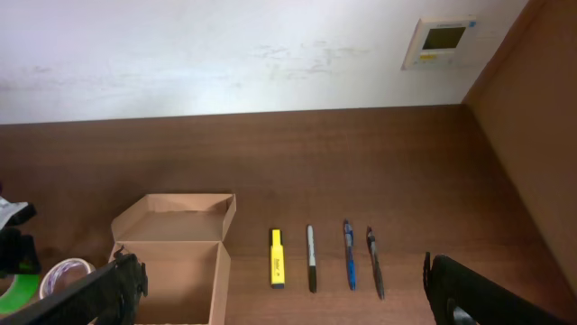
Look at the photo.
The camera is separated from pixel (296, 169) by 0.721 m.
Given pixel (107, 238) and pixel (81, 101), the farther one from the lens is pixel (81, 101).
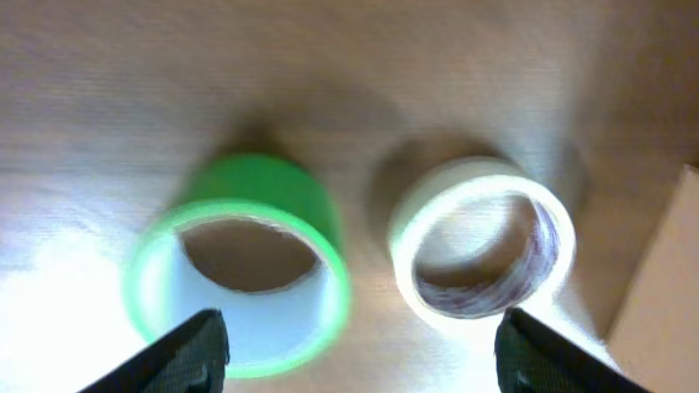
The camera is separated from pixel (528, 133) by 0.195 m.
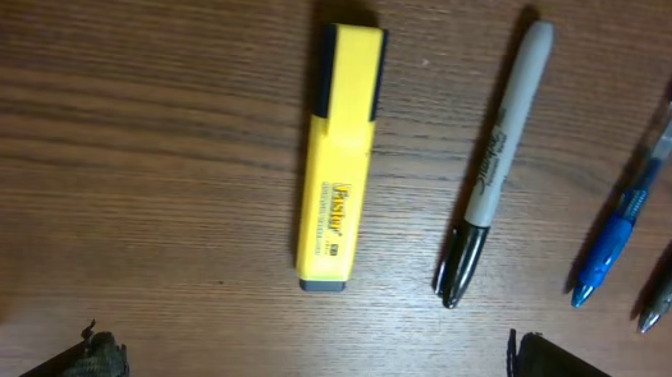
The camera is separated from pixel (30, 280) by 0.183 m.
